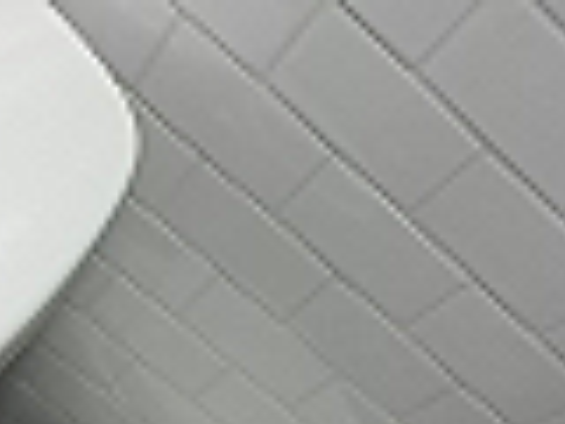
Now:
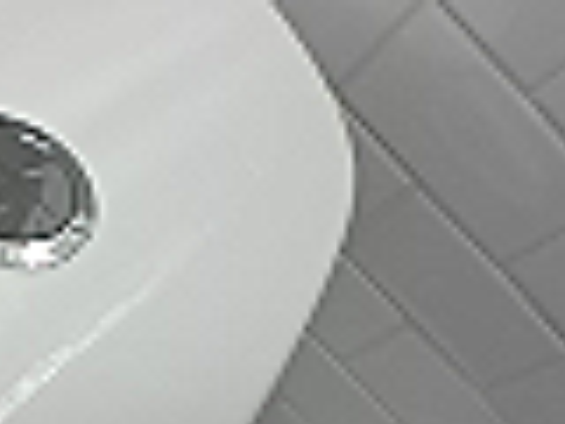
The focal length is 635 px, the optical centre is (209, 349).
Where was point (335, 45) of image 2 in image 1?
[129, 62]
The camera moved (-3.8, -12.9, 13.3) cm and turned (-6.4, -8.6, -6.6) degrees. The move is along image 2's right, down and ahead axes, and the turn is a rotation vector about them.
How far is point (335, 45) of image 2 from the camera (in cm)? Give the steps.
In image 1: (129, 62)
Lens distortion: small
Without the rotation = (129, 62) rotated by (6.4, 8.6, 6.6) degrees = (262, -29)
Shift in y = -29 - 45 = -74 px
Pixels from centre = -29 - 349 = -378 px
Depth = (focal length * move down - pixels from centre * move ahead) / shift = (635 * (-12.9) - (-378) * 13.3) / (-74) = (-8191.5 - (-5027.4)) / (-74) = -3164.1 / (-74) = 42.8 cm
